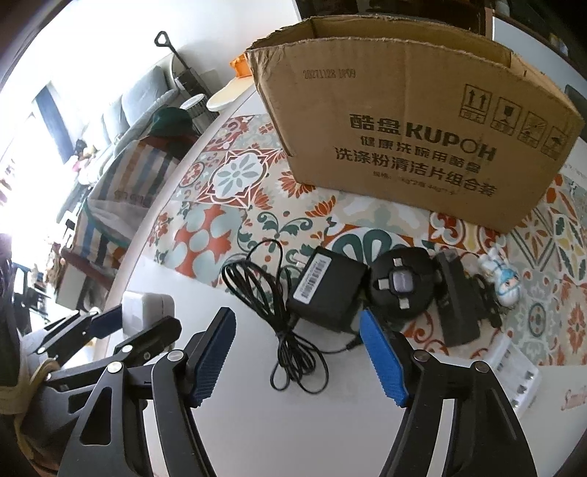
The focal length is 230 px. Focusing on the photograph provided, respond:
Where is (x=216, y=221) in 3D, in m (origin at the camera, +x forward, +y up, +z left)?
(0.244, 0.035, 0.091)

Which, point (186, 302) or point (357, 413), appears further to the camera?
point (186, 302)

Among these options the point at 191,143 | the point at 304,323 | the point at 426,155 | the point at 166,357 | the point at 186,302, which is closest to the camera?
the point at 166,357

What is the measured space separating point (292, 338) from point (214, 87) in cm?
208.9

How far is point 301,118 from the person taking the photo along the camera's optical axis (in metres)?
0.146

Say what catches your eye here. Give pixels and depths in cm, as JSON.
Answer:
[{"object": "cardboard box", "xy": [411, 136], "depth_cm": 12.2}, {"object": "black adapter", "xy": [327, 294], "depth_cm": 14.9}]

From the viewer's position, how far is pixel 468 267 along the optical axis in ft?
0.510

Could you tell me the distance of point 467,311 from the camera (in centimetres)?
12.0

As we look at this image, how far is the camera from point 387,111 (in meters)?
0.113

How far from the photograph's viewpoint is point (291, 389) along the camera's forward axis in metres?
0.154

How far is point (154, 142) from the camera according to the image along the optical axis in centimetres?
34.3

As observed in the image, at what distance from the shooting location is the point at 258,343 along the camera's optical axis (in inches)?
6.96

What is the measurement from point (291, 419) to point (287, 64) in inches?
9.88

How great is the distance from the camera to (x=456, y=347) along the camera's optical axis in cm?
13.3

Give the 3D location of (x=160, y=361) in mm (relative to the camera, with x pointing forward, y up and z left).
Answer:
(66, -40, 51)

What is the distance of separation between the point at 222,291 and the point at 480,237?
0.252m

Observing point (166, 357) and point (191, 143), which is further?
point (191, 143)

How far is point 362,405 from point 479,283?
0.428 feet
